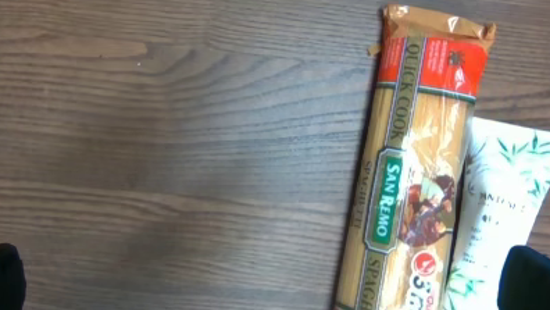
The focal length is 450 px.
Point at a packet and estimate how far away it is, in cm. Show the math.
Location: (435, 54)
Endpoints: (357, 181), (454, 198)
Span in pixels = √((454 - 357)² + (198 - 181)²) = 98 px
Actual span ≈ 7.5 cm
Distance = focal length · actual span / span in pixels = 450 · 7.5 / 98 = 34.4 cm
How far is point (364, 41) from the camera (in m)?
0.397
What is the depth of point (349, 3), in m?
0.399
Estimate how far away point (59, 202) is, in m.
0.368
